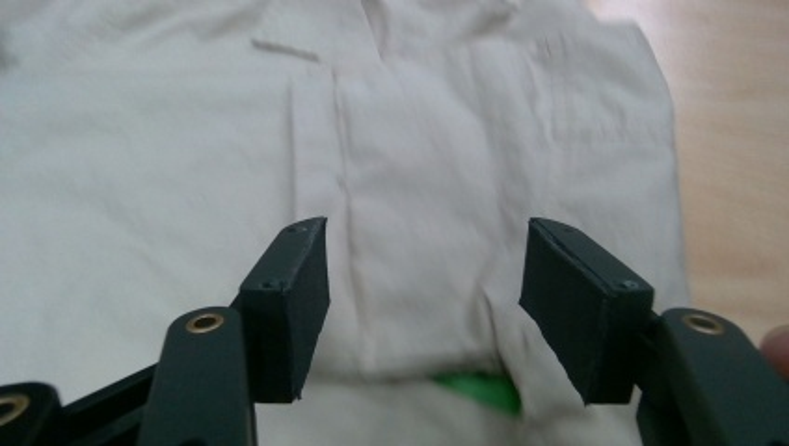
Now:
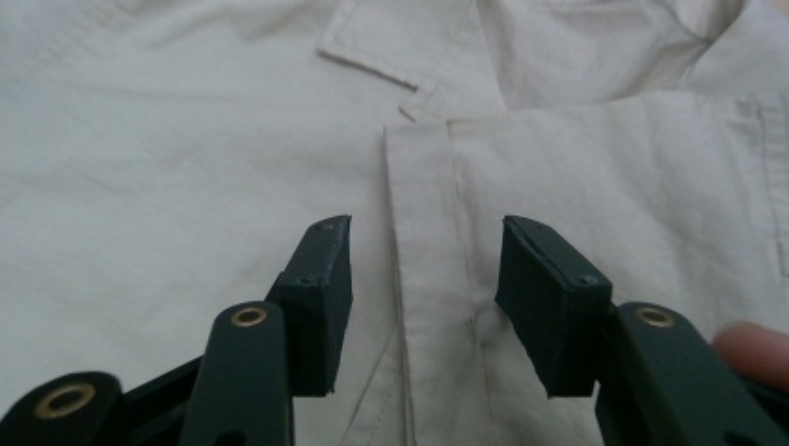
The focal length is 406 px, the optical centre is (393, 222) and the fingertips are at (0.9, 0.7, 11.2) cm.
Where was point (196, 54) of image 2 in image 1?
[166, 51]
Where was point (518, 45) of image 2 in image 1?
[393, 27]
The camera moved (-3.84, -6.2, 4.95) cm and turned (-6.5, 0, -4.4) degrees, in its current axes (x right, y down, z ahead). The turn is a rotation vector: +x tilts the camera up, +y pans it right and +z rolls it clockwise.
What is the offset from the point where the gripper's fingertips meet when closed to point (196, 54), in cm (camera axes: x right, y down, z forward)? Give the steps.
Match in image 1: (166, 51)
Lens distortion: small
Corrected for the turn = (166, 51) rotated by (6.5, 0, 4.4) degrees = (169, -25)
Disparity in y = -25 - 54 = -79 px
Pixels from centre = -25 - 222 = -247 px
Depth = (focal length * move down - pixels from centre * move ahead) / disparity = (406 * (-6.2) - (-247) * 4.95) / (-79) = (-2517.2 - (-1222.65)) / (-79) = -1294.55 / (-79) = 16.4 cm
Right of the camera = (x - centre x) * depth / focal length = (196 - 393) * 16.4 / 406 = -8.0 cm
Down from the camera = (y - centre y) * depth / focal length = (54 - 222) * 16.4 / 406 = -6.8 cm
From the fingertips = (right, down, depth) - fingertips = (-8.0, -6.8, 16.4) - (0.9, 0.7, 11.2) = (-8.9, -7.5, 5.2) cm
If I closed now, would that point be between the fingertips? no
